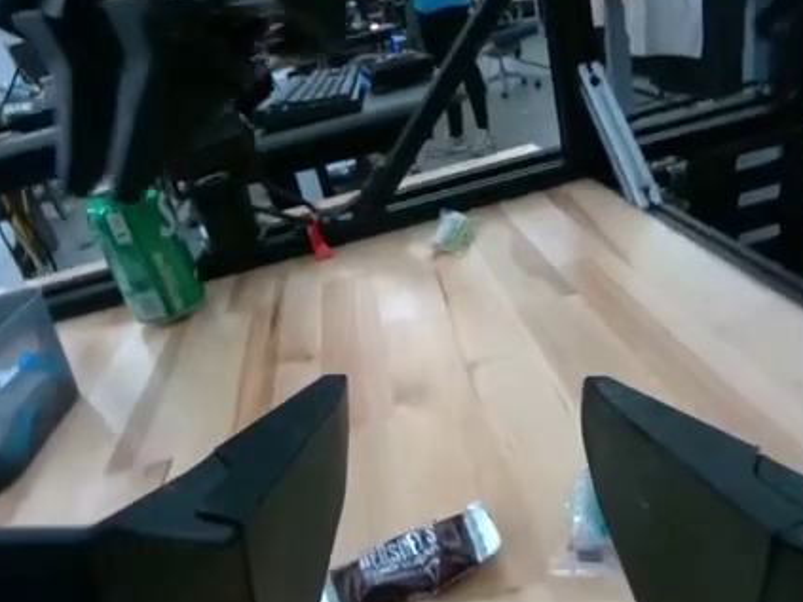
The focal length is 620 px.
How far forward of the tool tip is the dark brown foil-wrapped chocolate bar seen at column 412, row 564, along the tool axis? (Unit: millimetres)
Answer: 89 millimetres.
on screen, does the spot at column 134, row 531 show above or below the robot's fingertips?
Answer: Below.
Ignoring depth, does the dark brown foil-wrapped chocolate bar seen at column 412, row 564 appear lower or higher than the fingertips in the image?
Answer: Lower.
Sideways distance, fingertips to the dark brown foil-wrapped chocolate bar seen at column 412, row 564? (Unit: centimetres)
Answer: Left by 1.0 centimetres.
